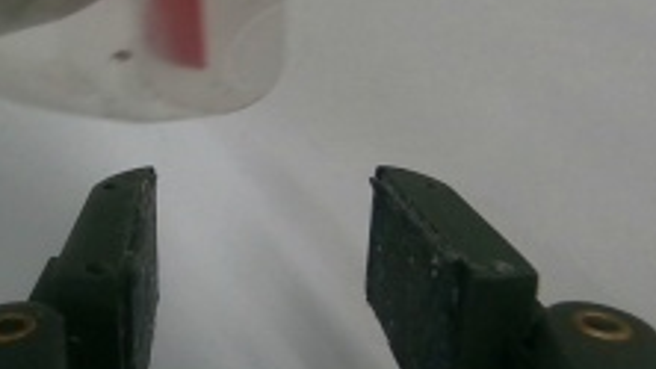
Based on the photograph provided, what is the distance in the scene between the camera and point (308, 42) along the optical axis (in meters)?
0.18

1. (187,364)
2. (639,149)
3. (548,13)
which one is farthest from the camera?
(548,13)

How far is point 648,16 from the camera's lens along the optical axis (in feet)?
0.59

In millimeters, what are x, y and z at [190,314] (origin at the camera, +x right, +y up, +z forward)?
(-32, -30, 144)

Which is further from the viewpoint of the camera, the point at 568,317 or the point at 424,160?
the point at 424,160

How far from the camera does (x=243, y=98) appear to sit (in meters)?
0.17

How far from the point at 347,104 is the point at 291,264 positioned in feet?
0.16

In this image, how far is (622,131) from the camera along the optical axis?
0.16 m

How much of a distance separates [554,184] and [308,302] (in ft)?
0.20

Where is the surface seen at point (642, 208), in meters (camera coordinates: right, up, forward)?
(0.067, -0.005, 0.152)

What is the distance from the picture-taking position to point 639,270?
145mm

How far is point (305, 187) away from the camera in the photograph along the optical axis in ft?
0.52

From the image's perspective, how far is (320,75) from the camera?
7.00 inches

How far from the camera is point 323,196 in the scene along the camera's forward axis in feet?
0.52

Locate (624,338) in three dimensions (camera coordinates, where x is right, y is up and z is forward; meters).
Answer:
(0.029, -0.016, 0.071)

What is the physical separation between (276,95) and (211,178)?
0.099 ft

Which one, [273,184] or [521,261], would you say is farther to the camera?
[273,184]

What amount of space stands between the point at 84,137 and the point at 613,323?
5.57 inches

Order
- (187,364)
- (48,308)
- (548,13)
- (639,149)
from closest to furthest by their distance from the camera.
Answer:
(48,308) < (187,364) < (639,149) < (548,13)

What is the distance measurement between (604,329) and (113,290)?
5.4cm

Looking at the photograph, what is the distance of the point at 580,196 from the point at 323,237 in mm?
57

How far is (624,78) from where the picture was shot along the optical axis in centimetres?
17.1
